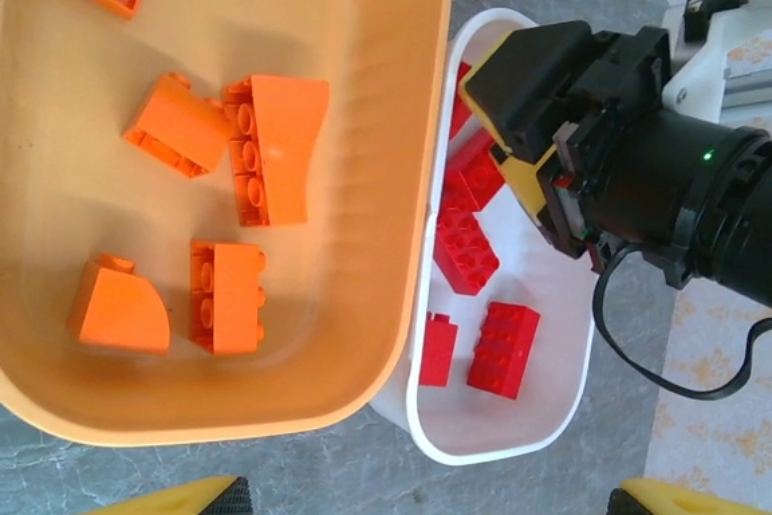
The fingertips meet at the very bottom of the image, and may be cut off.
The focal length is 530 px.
Sideways distance, fingertips to the white tub @ (483, 455)? I need it in inches. From here, 1.2 in right.
Is the orange tub @ (389, 185) on the gripper's right or left side? left
Find the depth of the white tub @ (483, 455). I need it in inches. It's roughly 11.8 in from the lens.
How much distance separates the camera from the orange tub @ (389, 185)? I need it in inches. About 10.2 in from the camera.
